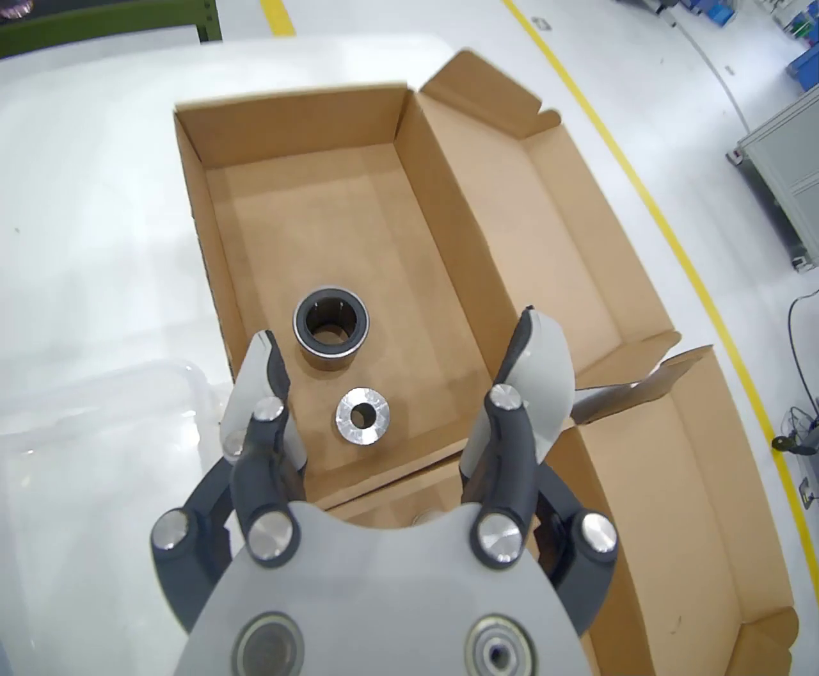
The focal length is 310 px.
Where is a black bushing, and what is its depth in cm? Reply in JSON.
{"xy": [332, 325], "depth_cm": 25.6}
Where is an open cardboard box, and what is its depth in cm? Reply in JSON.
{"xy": [288, 128], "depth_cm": 28.3}
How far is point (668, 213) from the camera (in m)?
1.443
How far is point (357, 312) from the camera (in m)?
0.213
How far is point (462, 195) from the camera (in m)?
0.265
